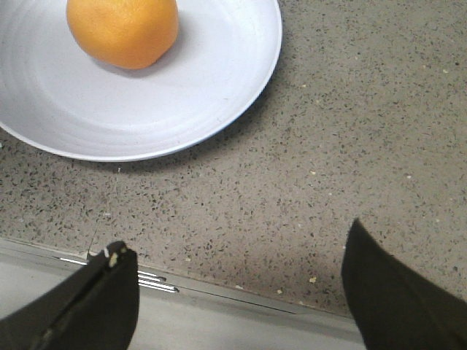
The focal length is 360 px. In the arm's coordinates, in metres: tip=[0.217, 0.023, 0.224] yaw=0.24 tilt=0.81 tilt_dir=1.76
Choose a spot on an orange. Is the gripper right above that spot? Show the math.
Orange: at (127, 34)
Going straight down, the gripper lands at: (231, 300)
Gap right in the picture ≈ -0.067 m
Gap up in the picture ≈ 0.158 m
Picture right, in the arm's axes = (cos(yaw), sin(yaw)) = (cos(0.24), sin(0.24)) = (0.971, 0.238)
Picture up, in the arm's axes = (-sin(yaw), cos(yaw)) = (-0.238, 0.971)
Move = gap right × picture right + gap up × picture up = -0.067 × (0.971, 0.238) + 0.158 × (-0.238, 0.971) = (-0.103, 0.137) m
Target = tip + move = (0.217, 0.023) + (-0.103, 0.137) = (0.114, 0.160) m
Length of the move = √((-0.103)² + 0.137²) = 0.171 m
Lined up (within 0.02 m)? 0.171 ≥ 0.02, so no
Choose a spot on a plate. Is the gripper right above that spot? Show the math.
Plate: at (75, 106)
Going straight down, the gripper lands at: (231, 300)
Gap right in the picture ≈ -0.113 m
Gap up in the picture ≈ 0.134 m
Picture right, in the arm's axes = (cos(yaw), sin(yaw)) = (cos(0.24), sin(0.24)) = (0.971, 0.238)
Picture up, in the arm's axes = (-sin(yaw), cos(yaw)) = (-0.238, 0.971)
Move = gap right × picture right + gap up × picture up = -0.113 × (0.971, 0.238) + 0.134 × (-0.238, 0.971) = (-0.142, 0.103) m
Target = tip + move = (0.217, 0.023) + (-0.142, 0.103) = (0.075, 0.126) m
Length of the move = √((-0.142)² + 0.103²) = 0.175 m
Lined up (within 0.02 m)? 0.175 ≥ 0.02, so no
